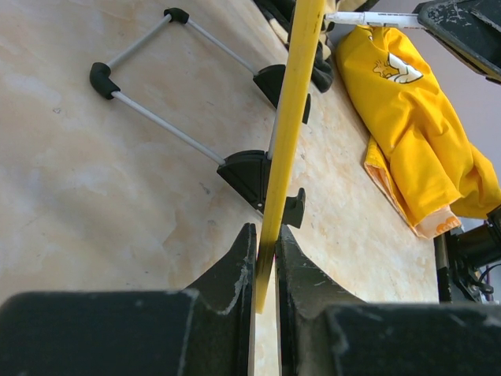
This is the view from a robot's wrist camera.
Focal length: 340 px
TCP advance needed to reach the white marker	18.2 centimetres
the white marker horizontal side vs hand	Right
